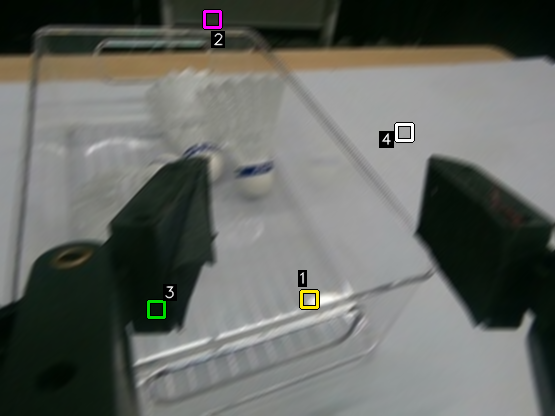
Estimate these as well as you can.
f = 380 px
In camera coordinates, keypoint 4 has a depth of 0.38 m.
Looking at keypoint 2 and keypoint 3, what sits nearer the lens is keypoint 3.
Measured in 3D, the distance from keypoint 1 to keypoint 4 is 0.23 m.
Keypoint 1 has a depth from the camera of 0.23 m.
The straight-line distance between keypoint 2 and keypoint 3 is 1.76 m.
